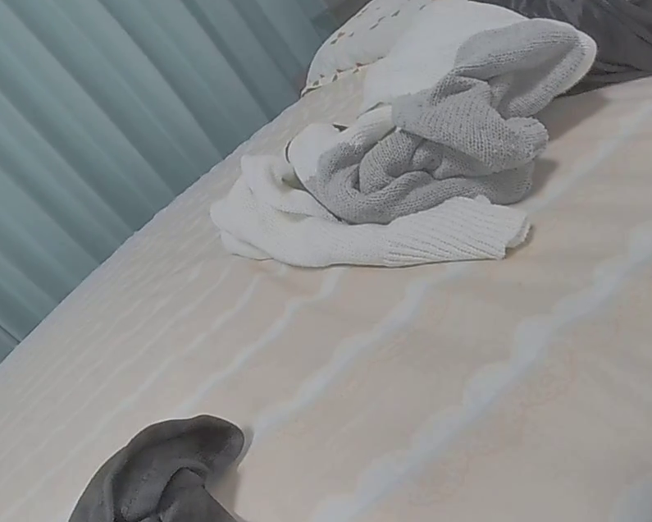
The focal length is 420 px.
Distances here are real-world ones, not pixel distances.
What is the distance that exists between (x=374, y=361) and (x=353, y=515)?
83mm

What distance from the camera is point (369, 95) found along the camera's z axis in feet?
1.271

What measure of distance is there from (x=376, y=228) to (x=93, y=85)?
4.470 ft

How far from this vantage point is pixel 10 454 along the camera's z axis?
0.422 metres

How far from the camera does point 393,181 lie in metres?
0.275

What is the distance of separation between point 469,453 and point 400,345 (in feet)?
0.248

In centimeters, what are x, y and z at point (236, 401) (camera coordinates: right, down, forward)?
(-5.5, 8.5, 24.8)

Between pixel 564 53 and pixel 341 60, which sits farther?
pixel 341 60

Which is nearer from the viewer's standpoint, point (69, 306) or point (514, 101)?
point (514, 101)

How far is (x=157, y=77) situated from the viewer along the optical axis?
132.6 centimetres

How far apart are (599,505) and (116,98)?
1534mm

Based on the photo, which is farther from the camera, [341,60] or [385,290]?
[341,60]

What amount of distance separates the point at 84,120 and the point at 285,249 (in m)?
1.277

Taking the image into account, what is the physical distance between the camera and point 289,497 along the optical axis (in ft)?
0.554

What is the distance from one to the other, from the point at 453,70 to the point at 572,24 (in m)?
0.148

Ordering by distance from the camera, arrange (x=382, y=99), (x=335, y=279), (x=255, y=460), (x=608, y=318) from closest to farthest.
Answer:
1. (x=608, y=318)
2. (x=255, y=460)
3. (x=335, y=279)
4. (x=382, y=99)

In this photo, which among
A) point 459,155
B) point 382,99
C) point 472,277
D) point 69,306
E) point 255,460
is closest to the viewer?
point 255,460

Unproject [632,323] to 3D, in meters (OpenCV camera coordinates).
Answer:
(0.125, 0.019, 0.152)

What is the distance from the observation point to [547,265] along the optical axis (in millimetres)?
204

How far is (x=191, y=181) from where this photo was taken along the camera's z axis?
4.760 feet

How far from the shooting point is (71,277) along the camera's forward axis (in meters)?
1.356

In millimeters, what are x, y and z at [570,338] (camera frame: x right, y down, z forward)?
(102, 28, 162)

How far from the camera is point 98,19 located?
1.205 meters
